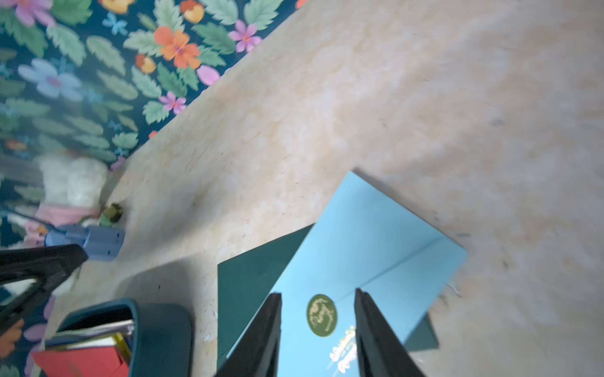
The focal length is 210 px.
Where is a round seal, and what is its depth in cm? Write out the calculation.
Position in the image: (321, 314)
Edge pixels: (306, 315), (337, 315)
Apparent span = 337 - 306 = 31 px
Physical span: about 2.8 cm
Distance from the camera = focal length * physical span / apparent span = 210 * 2.8 / 31 = 19.0 cm
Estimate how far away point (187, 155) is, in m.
0.42
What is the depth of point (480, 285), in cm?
13.8
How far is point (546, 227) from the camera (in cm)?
13.1
